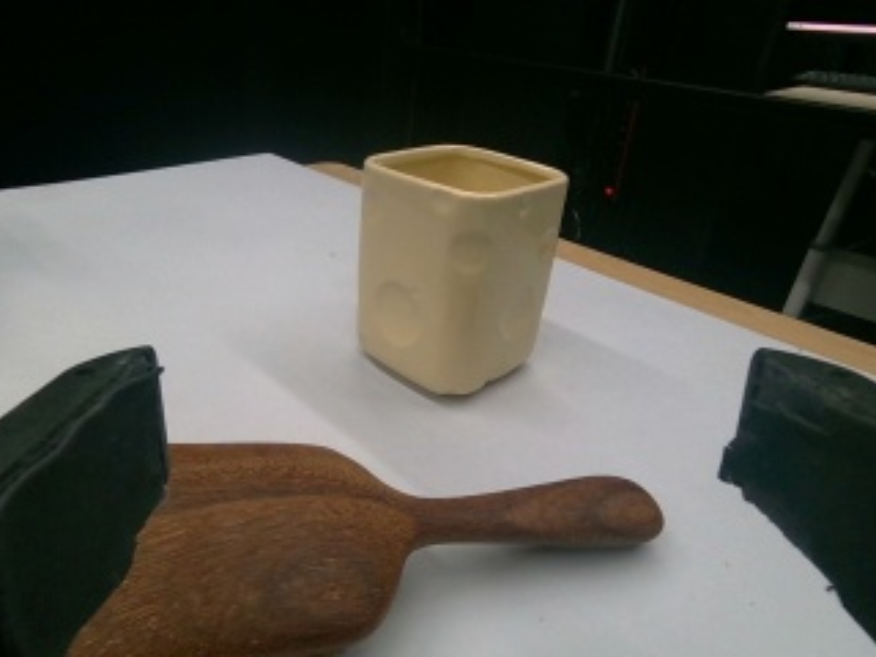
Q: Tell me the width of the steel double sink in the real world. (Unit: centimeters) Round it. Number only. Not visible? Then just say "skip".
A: skip
Q: Locate the cup and estimate the distance from the camera (centimeters). Not visible? Then just say "skip".
A: (461, 266), 26 centimetres
